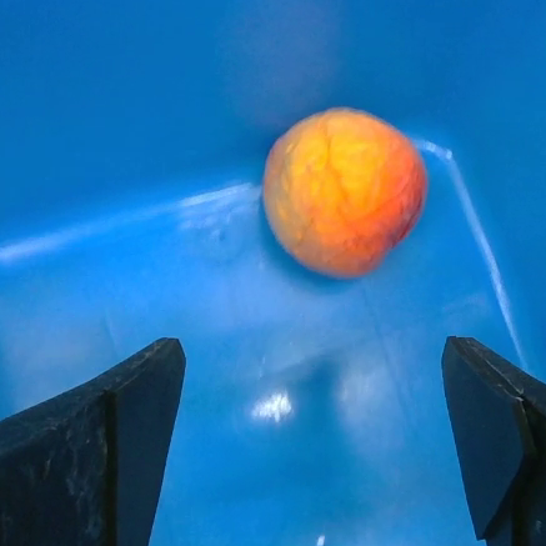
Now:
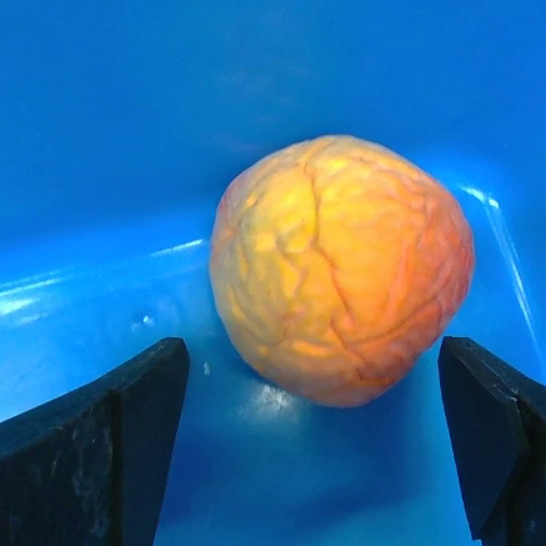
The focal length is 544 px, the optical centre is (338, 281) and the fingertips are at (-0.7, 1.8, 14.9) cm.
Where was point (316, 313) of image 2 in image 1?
[329, 205]
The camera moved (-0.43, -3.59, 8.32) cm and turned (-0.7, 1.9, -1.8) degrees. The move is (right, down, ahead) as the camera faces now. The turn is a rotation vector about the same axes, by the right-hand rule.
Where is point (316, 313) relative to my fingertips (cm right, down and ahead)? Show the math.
In image 1: (329, 205)
Lens distortion: small
Without the rotation = (329, 205) rotated by (0.7, -1.9, 1.8) degrees = (313, 198)
Disparity in y = 198 − 313 = -115 px
Pixels from centre = 198 − 281 = -83 px
Depth = (focal length × move down − pixels from centre × move ahead) ÷ disparity = (544 × (-3.59) − (-83) × 8.32) ÷ (-115) = (-1952.96 − (-690.56)) ÷ (-115) = -1262.4 ÷ (-115) = 11.0 cm
Right of the camera = (x − centre x) × depth ÷ focal length = (316 − 338) × 11.0 ÷ 544 = -0.4 cm
Down from the camera = (y − centre y) × depth ÷ focal length = (313 − 281) × 11.0 ÷ 544 = 0.6 cm
From the fingertips = (right, down, depth) − fingertips = (-0.4, 0.6, 11.0) − (-0.7, 1.8, 14.9) = (0.3, -1.2, -3.9) cm
Would closing now pinch that exact spot? no
